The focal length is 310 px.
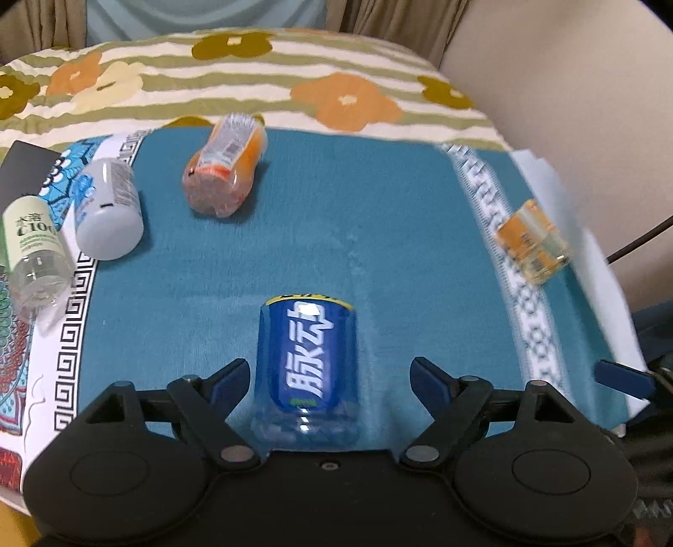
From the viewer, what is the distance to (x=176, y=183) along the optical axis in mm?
274

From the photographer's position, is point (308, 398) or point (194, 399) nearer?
point (194, 399)

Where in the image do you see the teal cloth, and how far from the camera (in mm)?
[379, 236], 290 mm

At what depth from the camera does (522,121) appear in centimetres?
79.1

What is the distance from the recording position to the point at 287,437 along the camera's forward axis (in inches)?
6.00

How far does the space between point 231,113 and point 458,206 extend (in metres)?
0.56

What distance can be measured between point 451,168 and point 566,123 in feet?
2.25

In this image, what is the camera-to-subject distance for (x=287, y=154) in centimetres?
31.6

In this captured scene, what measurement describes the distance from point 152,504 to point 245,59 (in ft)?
3.28

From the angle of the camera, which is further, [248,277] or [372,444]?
[248,277]

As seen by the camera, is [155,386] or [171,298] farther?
[171,298]

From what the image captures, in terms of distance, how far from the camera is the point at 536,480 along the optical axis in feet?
0.14

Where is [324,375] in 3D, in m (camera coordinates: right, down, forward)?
(-0.003, 0.043, 0.160)

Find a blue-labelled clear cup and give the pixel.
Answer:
(309, 358)

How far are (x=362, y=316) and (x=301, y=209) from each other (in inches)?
4.56

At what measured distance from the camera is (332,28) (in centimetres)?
103.8

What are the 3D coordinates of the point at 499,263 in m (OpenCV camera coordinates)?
(0.186, -0.031, 0.308)

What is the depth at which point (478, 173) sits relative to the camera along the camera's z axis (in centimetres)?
37.3

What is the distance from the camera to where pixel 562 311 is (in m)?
0.30
